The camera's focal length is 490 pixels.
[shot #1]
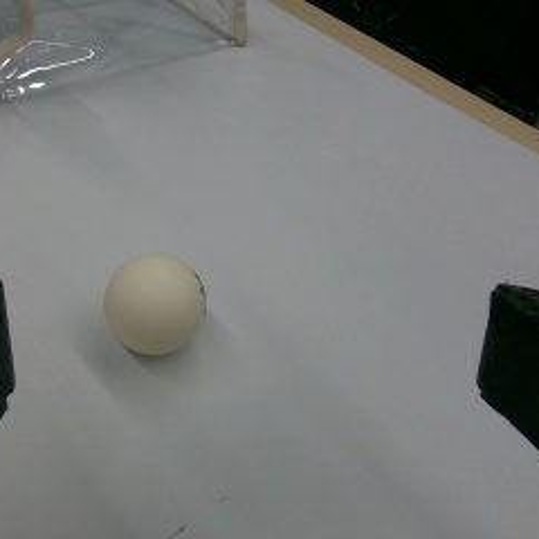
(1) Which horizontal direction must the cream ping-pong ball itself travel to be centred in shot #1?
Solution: right
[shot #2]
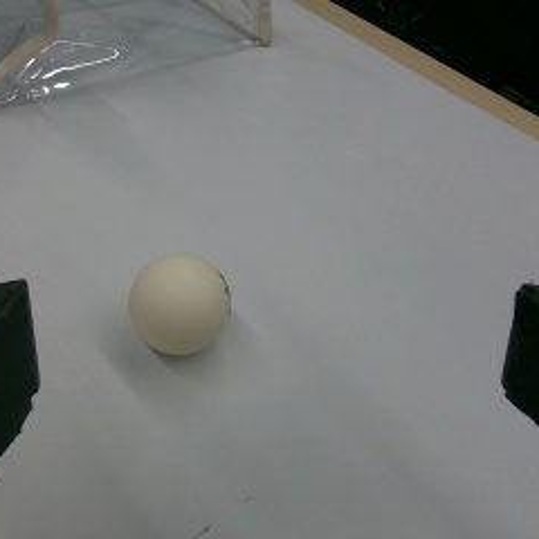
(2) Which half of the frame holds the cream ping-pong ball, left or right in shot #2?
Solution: left
